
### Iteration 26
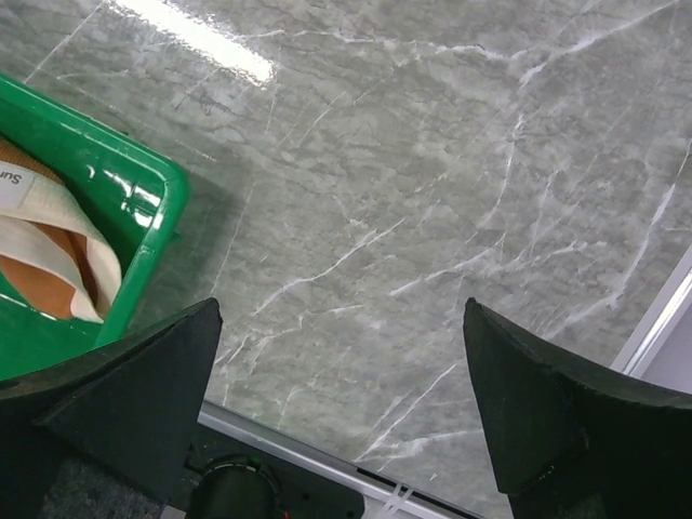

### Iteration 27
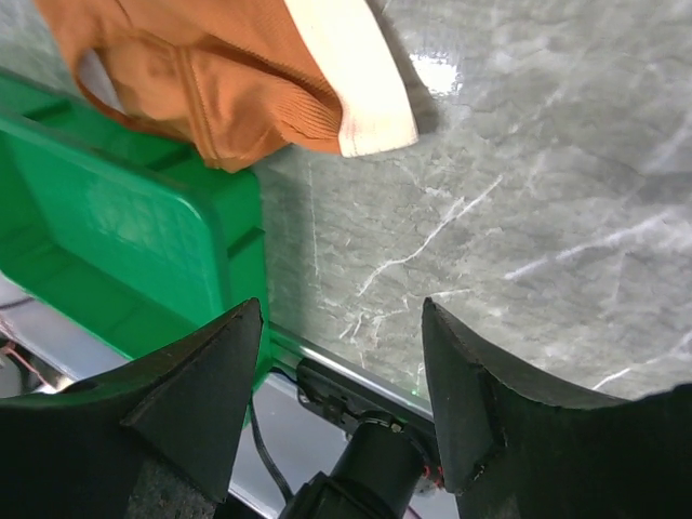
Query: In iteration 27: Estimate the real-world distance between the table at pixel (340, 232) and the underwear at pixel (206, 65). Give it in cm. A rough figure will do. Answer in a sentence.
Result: A straight line from the table at pixel (340, 232) to the underwear at pixel (206, 65) would be 12 centimetres long.
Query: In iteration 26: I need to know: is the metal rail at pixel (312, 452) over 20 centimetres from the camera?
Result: yes
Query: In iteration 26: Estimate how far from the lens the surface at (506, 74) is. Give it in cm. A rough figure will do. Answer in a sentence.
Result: From where the picture was taken, the surface at (506, 74) is about 29 centimetres away.
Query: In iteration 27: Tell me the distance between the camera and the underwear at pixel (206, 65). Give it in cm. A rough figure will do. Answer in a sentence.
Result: The distance from the camera to the underwear at pixel (206, 65) is 21 centimetres.
